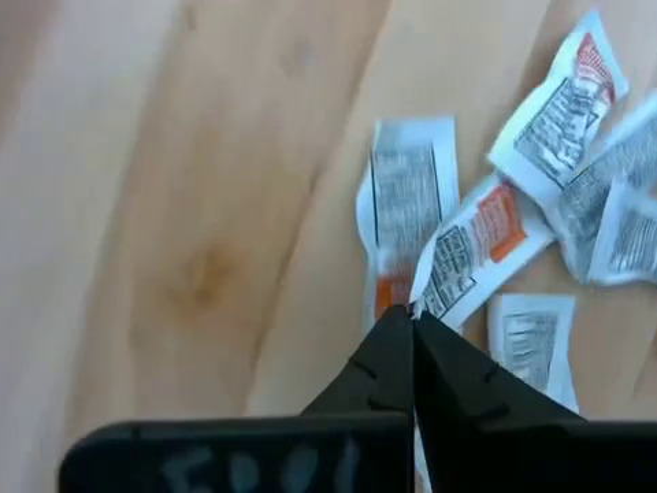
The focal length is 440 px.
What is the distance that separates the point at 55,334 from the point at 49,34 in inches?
2.48

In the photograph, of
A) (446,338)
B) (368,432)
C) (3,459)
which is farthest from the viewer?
(3,459)

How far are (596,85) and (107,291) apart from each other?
145mm

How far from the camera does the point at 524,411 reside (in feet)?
0.19

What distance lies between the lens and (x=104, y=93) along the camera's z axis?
0.324ft

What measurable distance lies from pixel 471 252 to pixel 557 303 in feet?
0.12

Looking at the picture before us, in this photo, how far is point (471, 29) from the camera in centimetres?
11.6

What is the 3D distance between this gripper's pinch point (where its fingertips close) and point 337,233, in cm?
3.1

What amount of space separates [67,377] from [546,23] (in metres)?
0.15

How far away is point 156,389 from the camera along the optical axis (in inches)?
4.36

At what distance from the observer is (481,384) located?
0.218ft

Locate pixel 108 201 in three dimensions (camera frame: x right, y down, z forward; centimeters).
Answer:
(-4.8, -1.0, 10.2)

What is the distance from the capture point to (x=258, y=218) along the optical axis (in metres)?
0.11

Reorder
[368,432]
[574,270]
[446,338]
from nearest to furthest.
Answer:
[368,432]
[446,338]
[574,270]

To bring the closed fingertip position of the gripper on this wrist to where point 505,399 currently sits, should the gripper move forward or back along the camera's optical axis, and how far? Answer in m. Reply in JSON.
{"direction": "back", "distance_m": 0.046}

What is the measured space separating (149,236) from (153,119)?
1.02 inches

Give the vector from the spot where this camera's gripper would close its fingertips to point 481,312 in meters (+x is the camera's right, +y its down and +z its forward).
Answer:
(0.026, 0.000, 0.025)

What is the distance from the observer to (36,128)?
9.7 cm

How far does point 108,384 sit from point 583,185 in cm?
13.9

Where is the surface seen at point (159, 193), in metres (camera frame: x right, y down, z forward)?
(-0.038, -0.012, 0.104)

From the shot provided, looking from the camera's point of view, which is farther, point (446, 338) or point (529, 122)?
point (529, 122)

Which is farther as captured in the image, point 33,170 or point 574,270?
point 574,270

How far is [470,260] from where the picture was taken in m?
0.13

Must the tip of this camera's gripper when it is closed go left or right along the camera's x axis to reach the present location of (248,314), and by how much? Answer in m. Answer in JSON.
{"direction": "left", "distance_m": 0.041}

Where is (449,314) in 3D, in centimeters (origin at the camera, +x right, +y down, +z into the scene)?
(3.6, 2.0, 12.7)

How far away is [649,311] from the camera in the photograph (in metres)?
0.15

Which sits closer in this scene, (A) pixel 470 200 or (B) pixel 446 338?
(B) pixel 446 338
